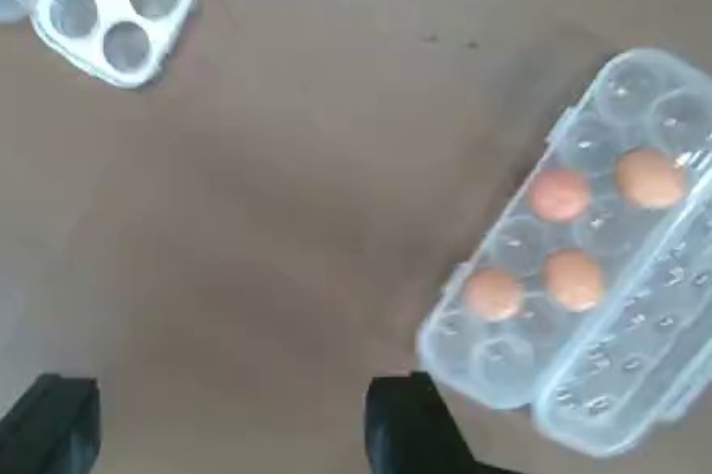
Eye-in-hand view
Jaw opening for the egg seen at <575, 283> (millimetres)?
About 50 millimetres
